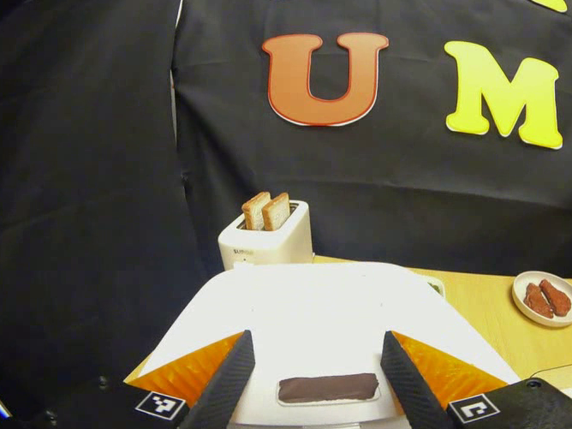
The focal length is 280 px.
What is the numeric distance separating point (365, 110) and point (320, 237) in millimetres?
373

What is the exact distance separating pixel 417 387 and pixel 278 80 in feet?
2.297

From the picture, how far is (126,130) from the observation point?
566 mm

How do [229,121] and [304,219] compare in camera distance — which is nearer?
[304,219]

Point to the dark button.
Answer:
(328, 388)

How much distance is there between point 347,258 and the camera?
69.0 centimetres

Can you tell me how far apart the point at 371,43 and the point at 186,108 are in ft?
1.682

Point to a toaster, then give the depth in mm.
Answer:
(265, 241), 410 mm

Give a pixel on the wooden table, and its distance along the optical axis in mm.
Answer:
(494, 317), 355 mm

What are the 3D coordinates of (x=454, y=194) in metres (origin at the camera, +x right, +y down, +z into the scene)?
(0.395, -0.058, 0.559)

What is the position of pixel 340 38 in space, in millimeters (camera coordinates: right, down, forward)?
(108, -485, 524)

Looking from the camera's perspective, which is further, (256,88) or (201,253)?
(201,253)

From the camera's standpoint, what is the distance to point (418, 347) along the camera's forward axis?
0.117m

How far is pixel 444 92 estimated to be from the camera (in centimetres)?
49.1

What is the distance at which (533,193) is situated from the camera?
47.4cm

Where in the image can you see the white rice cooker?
(323,317)

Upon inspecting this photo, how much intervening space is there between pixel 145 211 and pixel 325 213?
1.559ft

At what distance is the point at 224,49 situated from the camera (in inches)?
23.44

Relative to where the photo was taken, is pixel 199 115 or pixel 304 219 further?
pixel 199 115

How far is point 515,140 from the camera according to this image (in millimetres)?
458

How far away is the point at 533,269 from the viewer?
0.524 meters
